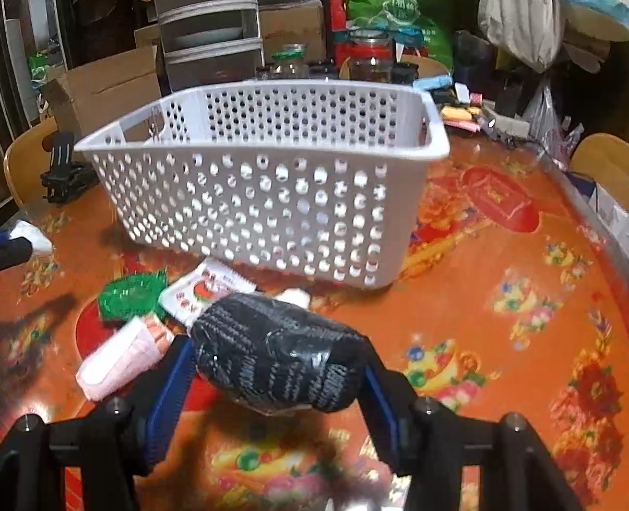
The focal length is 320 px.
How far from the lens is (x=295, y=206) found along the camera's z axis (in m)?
0.20

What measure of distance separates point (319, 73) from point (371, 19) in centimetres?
59.6

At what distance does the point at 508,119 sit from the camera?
1.883 ft

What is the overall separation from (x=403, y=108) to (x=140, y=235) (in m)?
0.30

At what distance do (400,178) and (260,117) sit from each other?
26.4 centimetres

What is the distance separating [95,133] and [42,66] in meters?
1.93

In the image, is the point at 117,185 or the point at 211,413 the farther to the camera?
the point at 117,185

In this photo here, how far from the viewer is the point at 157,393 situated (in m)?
0.07

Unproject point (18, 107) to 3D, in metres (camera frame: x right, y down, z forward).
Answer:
(-0.827, -0.438, 0.544)

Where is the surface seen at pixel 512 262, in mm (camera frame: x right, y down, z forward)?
(201, 6, 279)

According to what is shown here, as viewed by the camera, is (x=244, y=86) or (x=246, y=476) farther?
(x=244, y=86)

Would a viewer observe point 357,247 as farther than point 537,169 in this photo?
No

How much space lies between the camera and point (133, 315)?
21.4cm

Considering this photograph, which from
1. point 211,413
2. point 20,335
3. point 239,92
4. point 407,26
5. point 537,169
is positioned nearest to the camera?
point 211,413

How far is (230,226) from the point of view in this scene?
0.758ft

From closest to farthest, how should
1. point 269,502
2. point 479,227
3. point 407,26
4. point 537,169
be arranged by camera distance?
point 269,502, point 479,227, point 537,169, point 407,26

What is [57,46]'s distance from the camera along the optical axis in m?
0.93

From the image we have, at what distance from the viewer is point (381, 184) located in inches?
6.91

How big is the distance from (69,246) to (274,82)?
1.059ft

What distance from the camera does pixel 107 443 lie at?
0.165 feet

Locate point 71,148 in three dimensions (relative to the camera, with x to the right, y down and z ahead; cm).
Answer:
(-37.1, -17.1, 37.3)

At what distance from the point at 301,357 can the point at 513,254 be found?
0.941 ft

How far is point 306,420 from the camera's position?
0.18 metres
